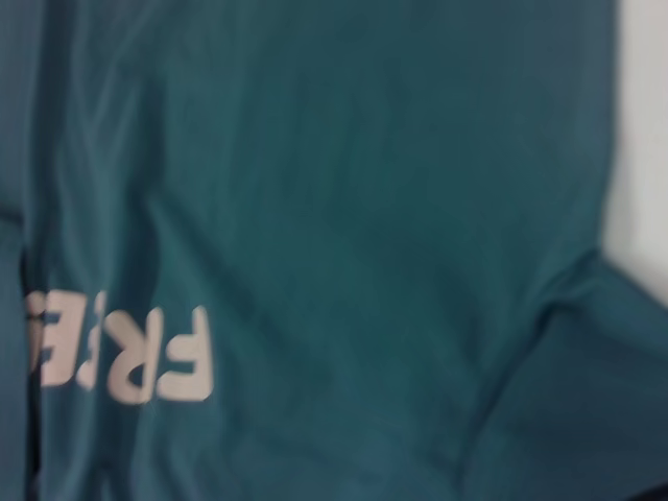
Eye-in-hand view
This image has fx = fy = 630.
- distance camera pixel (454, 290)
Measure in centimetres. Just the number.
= 25.6
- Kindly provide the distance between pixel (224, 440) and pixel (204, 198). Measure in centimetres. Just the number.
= 12.3
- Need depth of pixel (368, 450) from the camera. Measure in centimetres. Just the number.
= 26.7
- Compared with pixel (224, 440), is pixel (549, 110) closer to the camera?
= Yes.
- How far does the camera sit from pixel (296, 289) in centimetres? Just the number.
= 29.8
